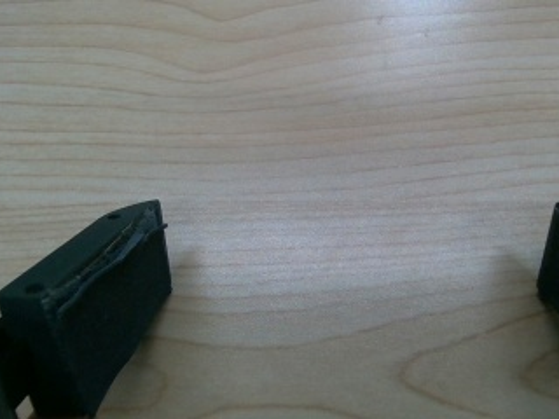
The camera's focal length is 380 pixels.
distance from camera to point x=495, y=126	11 cm
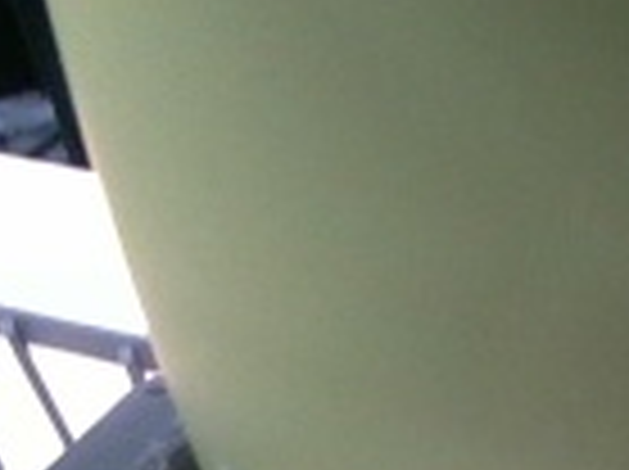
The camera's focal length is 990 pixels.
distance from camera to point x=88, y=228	42 cm
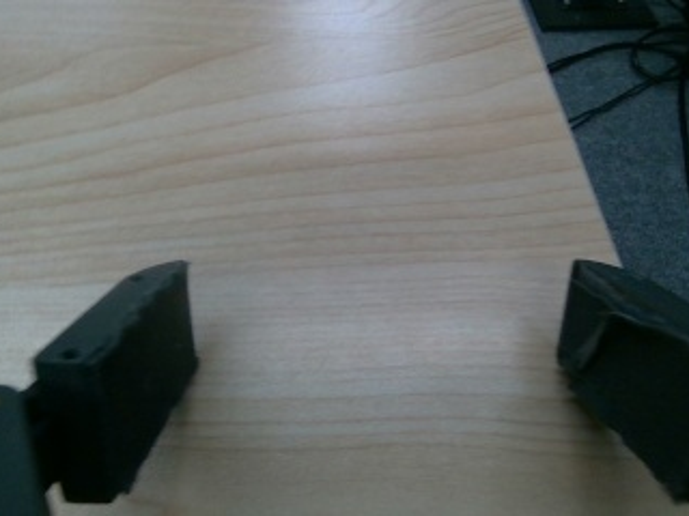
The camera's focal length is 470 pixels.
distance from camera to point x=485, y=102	14 cm
